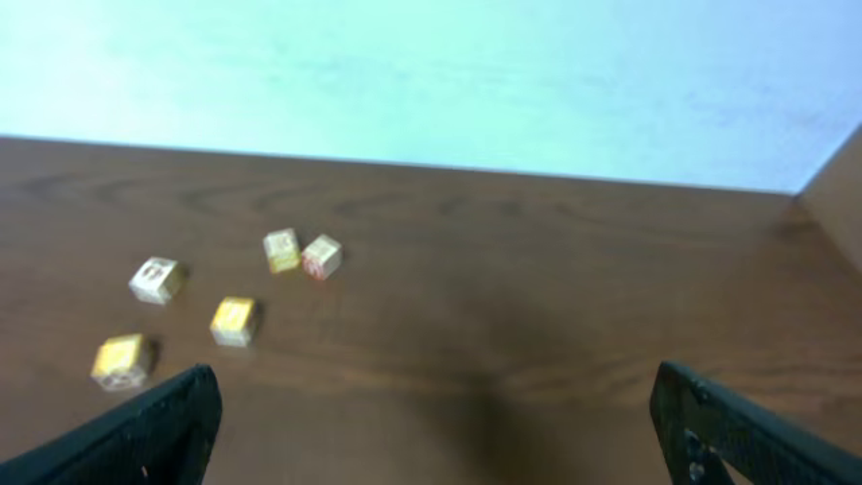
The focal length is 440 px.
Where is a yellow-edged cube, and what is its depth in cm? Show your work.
Pixel: (124, 357)
Opposite edges: (121, 337), (121, 390)
Apparent size = 390 - 337 = 53 px
Actual size ≈ 4.7 cm
Depth = focal length × actual size / apparent size = 440 × 4.7 / 53 = 39.0 cm
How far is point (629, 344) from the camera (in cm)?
46.9
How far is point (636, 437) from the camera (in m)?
0.401
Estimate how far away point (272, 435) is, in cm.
37.6
